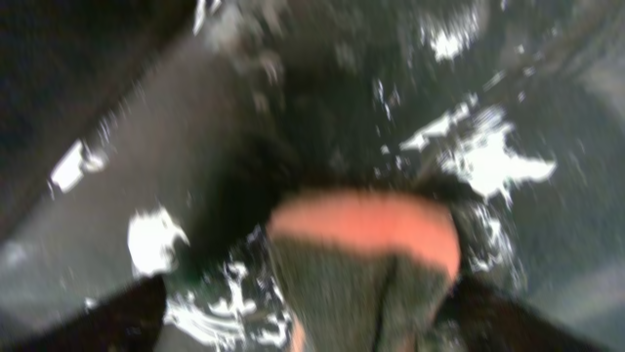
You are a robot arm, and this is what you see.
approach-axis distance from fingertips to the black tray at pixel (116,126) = 1.6 cm
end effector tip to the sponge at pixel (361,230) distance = 3.0 cm
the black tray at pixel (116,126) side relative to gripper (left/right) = left
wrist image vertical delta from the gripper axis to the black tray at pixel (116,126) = 4.6 cm up
